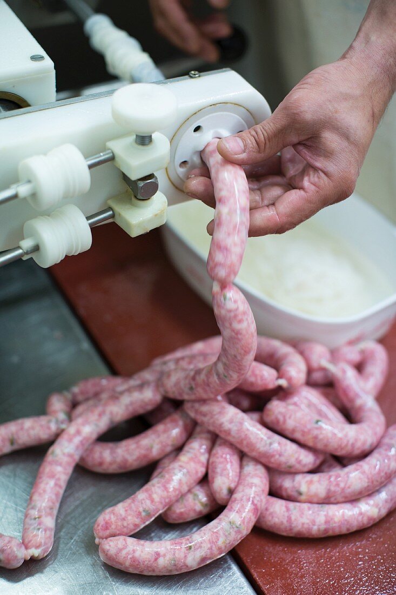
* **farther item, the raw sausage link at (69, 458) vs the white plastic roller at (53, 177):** The raw sausage link.
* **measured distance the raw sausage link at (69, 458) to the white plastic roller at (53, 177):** 0.238 m.
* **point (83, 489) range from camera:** 0.685 m.
